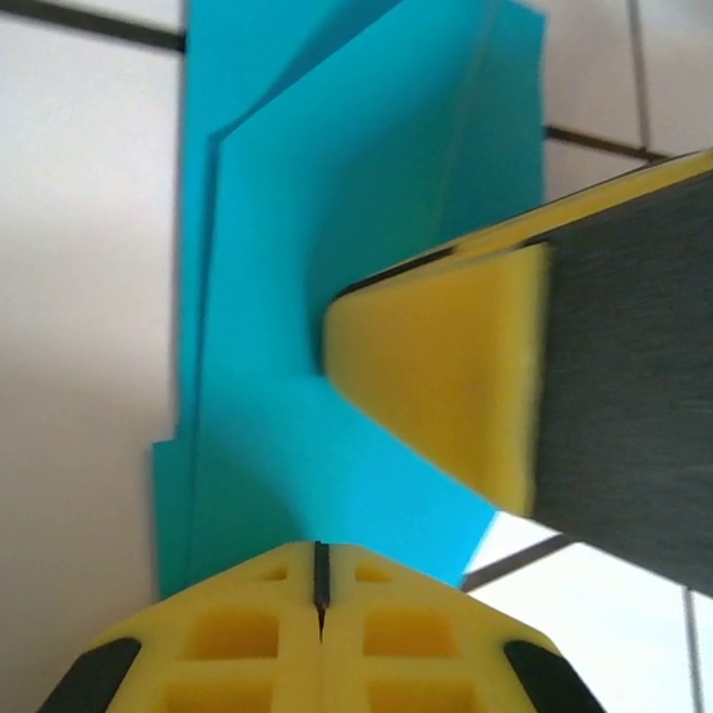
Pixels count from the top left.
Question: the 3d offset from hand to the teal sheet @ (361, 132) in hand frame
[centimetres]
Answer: 1 to the right, then 6 up, then 5 forward

